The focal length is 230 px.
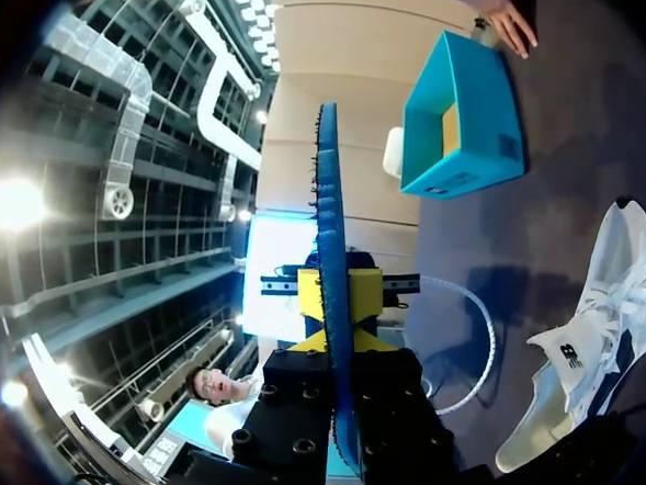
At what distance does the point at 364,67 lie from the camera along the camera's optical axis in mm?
1727

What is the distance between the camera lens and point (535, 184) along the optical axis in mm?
238

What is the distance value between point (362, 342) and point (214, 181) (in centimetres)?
641.0

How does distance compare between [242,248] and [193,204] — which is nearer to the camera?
[193,204]

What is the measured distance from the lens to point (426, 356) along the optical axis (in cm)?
60.1

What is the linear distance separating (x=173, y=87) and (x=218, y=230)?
4.21 meters

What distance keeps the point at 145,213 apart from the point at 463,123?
5194 millimetres

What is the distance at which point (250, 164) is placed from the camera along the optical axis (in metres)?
5.55

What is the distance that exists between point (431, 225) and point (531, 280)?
0.48 metres

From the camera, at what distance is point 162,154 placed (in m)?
3.69

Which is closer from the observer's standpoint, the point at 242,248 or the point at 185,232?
the point at 185,232

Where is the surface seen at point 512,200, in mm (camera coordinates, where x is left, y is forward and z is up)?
(-333, 303, 76)

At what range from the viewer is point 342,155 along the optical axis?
6.291ft

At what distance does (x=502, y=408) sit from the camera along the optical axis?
217 millimetres

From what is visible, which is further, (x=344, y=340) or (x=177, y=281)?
(x=177, y=281)

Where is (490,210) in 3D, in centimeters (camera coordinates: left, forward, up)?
(-33.7, 37.5, 6.7)

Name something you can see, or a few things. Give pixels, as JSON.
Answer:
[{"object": "shoe", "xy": [591, 325]}]

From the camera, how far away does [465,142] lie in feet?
0.88
